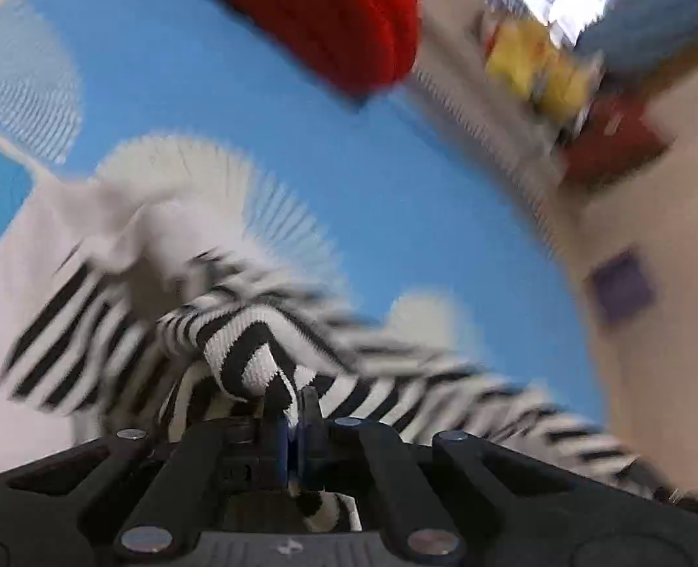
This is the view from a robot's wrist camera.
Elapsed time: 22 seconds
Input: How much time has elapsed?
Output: 22 seconds
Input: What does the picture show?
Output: A black gripper pinching black-and-white striped fabric over a blue surface with cream patterns.
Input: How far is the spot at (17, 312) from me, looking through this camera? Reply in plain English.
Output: The spot at (17, 312) is at a depth of 21.6 cm.
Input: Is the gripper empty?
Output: No, it's holding striped fabric.
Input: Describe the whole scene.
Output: A black gripper holds a bunched piece of black-and-white striped fabric above a blue surface with pale rounded patterns. A red object sits near the top, and blurry yellow and dark red items are at the upper right. The view is tilted and somewhat blurred.
